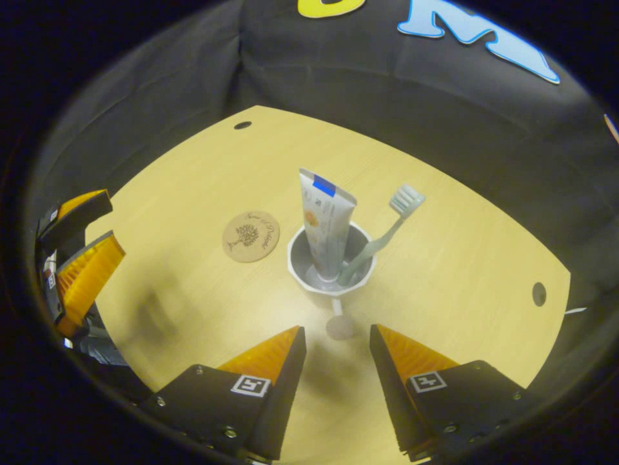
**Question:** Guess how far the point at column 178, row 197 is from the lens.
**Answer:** It's about 38.0 centimeters away.

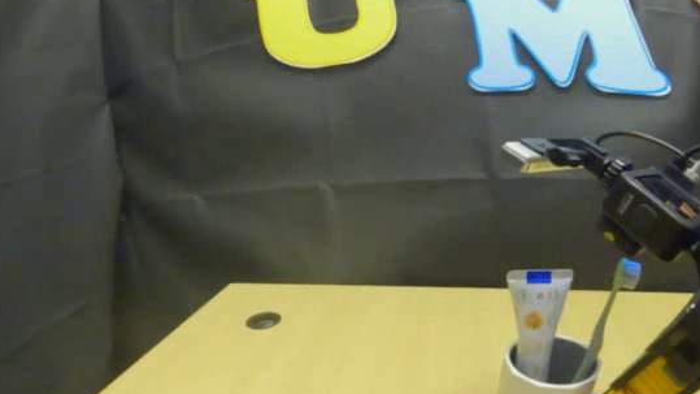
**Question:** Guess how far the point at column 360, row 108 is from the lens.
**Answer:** It's about 83.4 centimeters away.

